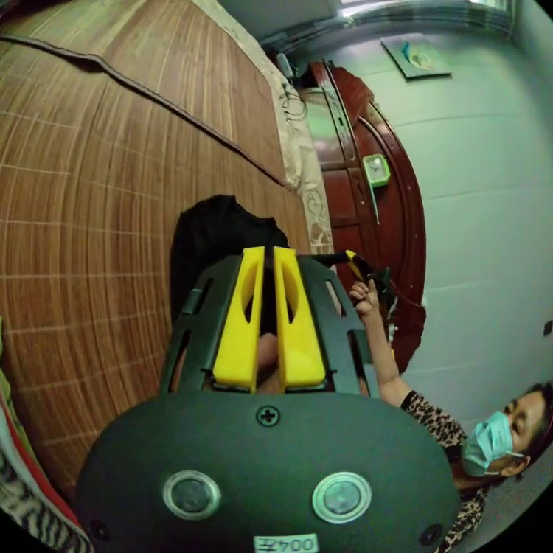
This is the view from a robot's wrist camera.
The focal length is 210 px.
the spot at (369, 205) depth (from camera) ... 108.9 centimetres.
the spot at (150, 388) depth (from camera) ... 23.7 centimetres.
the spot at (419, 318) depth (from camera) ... 114.4 centimetres.
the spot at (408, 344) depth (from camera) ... 117.5 centimetres.
